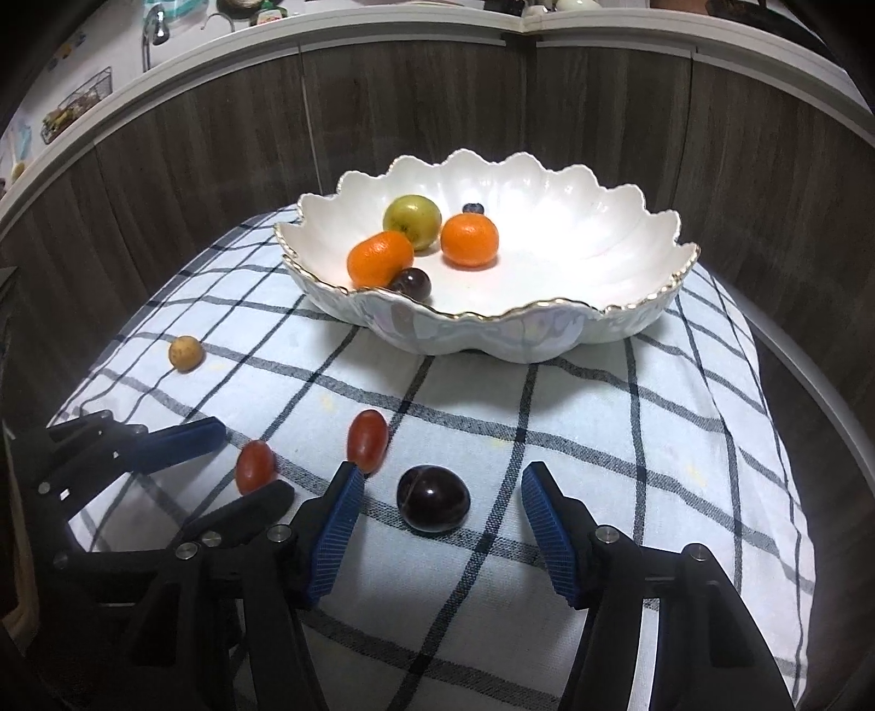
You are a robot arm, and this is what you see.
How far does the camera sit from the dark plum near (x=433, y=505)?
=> 4.4 inches.
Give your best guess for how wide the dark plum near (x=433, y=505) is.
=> 1.1 inches.
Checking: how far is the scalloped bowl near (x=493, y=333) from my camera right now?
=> 5.0 inches.
